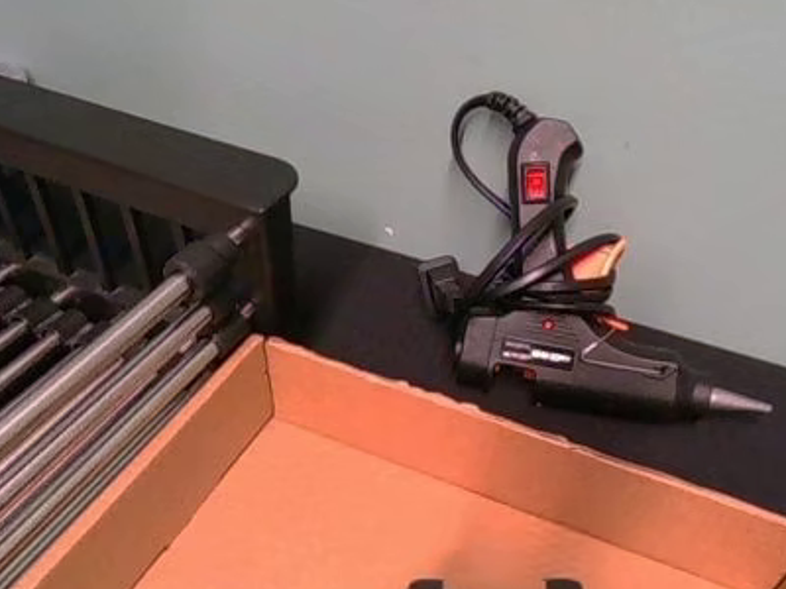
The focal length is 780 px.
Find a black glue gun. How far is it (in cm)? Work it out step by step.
Location: (582, 364)
Opposite edges: (456, 372), (625, 250)
Size in the image = sqrt((625 - 456)**2 + (372 - 250)**2) = 208 px
Physical size ~ 8.2 cm
Distance from the camera = focal length * physical size / size in the image = 780 * 8.2 / 208 = 30.7 cm
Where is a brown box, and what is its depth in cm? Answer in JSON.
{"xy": [427, 481], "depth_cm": 28.0}
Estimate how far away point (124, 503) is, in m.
0.223
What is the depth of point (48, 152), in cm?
27.2
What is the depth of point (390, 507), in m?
0.271
